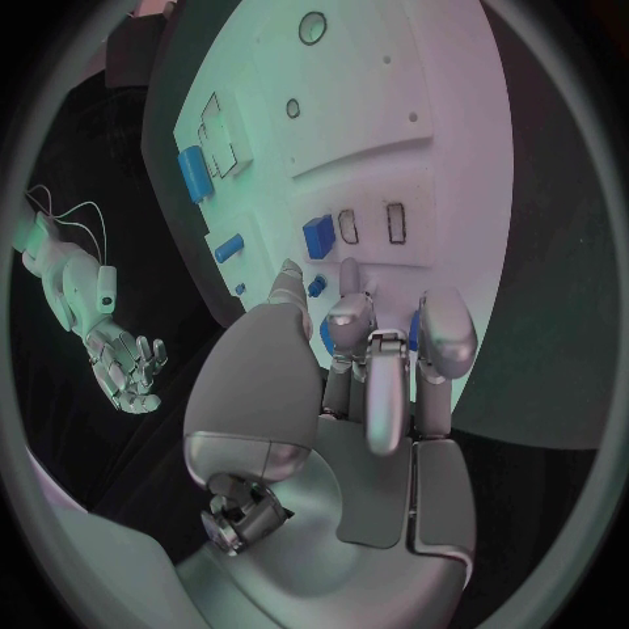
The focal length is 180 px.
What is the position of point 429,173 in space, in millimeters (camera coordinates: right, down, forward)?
(67, -68, 82)

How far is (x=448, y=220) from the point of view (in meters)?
0.092

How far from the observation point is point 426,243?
10.4cm

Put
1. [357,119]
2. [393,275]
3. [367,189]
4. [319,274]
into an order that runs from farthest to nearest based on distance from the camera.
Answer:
1. [319,274]
2. [393,275]
3. [367,189]
4. [357,119]

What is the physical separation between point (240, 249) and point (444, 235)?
216 millimetres

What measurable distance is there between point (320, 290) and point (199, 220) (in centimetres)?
24.0

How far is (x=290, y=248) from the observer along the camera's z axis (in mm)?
182

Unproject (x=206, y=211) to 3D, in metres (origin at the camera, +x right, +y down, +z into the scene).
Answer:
(-0.170, -0.127, 0.227)

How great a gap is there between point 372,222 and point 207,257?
1.020ft

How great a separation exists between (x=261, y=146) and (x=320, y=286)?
125 mm

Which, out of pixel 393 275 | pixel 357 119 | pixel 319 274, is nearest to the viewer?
pixel 357 119

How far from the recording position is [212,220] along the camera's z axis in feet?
0.748

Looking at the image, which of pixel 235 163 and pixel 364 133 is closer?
pixel 364 133

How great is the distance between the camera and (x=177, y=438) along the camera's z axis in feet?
2.089

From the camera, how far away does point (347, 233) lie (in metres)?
0.133

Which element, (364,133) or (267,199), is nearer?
(364,133)

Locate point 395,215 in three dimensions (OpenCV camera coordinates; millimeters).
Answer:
(52, -53, 106)

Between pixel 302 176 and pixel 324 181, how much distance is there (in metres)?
0.021

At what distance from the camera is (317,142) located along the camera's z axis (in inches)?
4.10

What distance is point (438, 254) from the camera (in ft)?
0.352

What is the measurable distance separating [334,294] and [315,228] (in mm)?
74

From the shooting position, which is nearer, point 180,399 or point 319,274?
point 319,274

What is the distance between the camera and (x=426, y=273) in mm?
119
